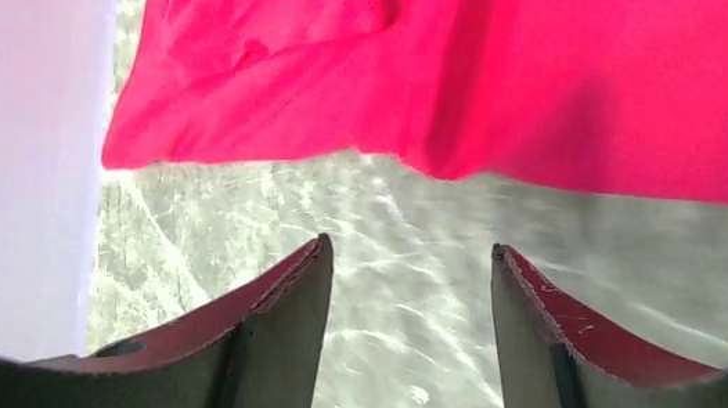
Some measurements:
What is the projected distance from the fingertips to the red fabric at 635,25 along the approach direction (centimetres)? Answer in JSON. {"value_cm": 11}
